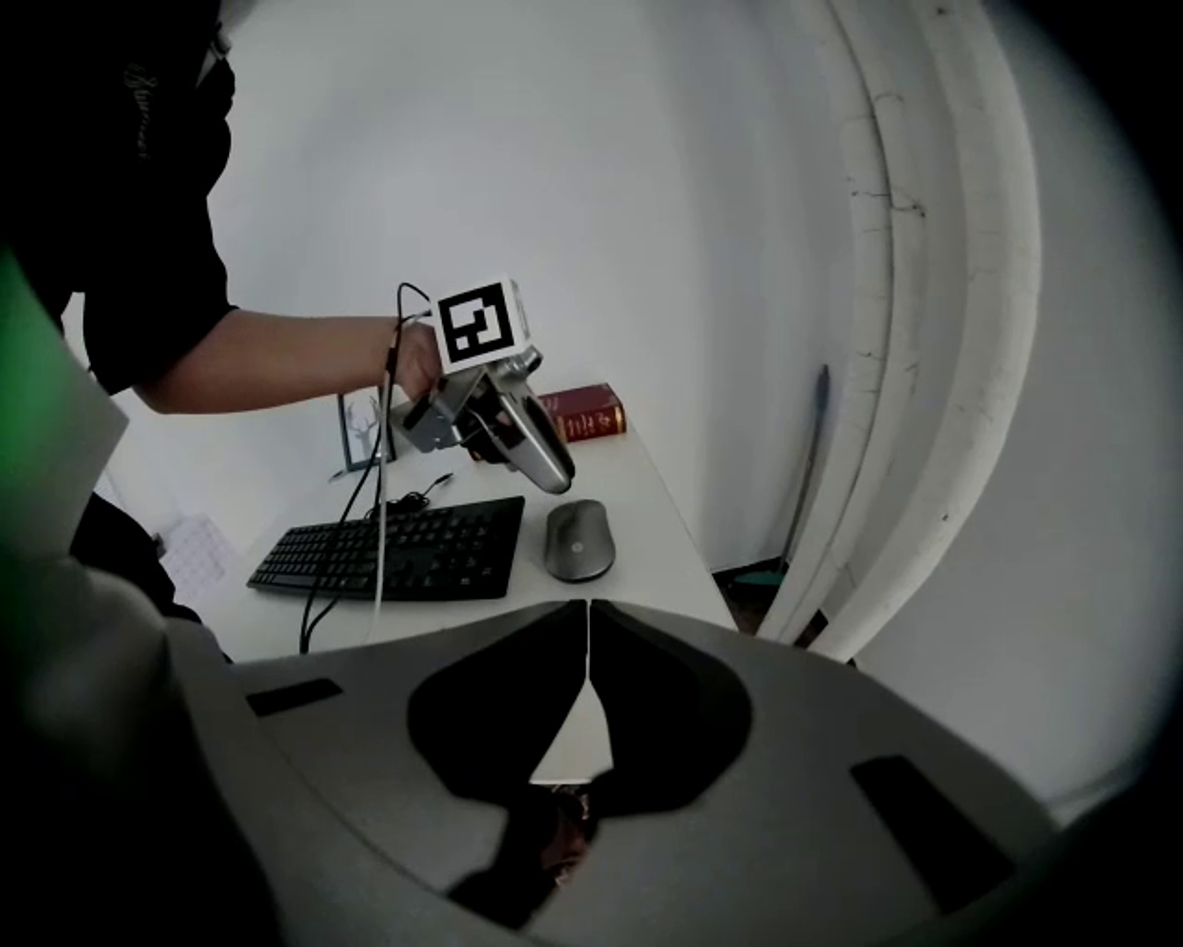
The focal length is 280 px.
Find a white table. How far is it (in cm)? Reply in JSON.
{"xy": [636, 498], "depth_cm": 30.7}
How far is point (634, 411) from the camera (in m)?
0.640
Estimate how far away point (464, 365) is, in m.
0.186
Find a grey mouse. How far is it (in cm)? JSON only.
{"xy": [577, 539], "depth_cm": 24.3}
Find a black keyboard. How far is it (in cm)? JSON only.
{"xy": [396, 550], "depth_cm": 25.7}
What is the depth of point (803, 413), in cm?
66.4
